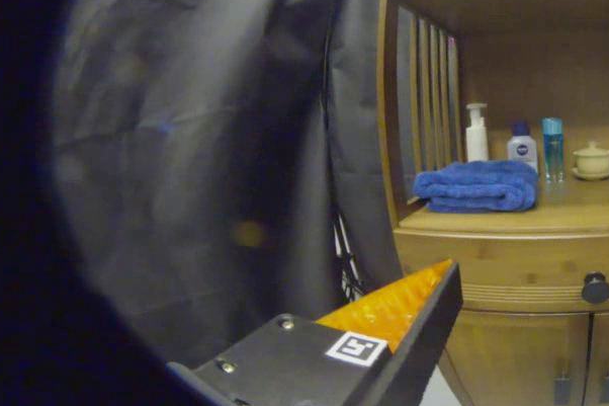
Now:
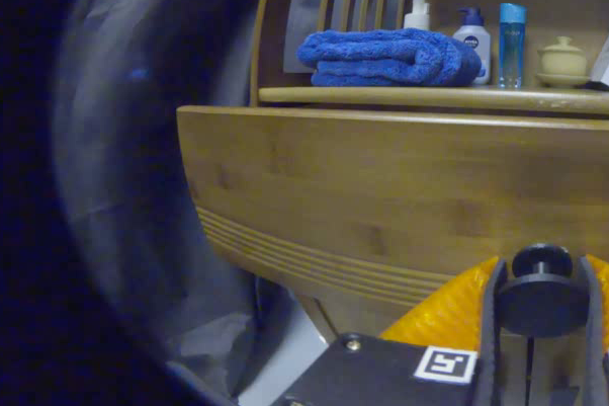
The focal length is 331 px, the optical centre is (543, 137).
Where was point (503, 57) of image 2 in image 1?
[547, 159]
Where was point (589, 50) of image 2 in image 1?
out of view
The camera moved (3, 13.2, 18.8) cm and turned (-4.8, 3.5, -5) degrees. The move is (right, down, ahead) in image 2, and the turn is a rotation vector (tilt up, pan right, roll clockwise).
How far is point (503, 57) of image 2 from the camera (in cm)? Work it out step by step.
Match in image 1: (547, 159)
Lens distortion: too large to triangulate
Depth by eye ≈ 49.7 cm
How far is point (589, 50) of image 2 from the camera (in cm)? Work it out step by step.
Match in image 1: out of view, so can't triangulate
Depth by eye ≈ 56.8 cm
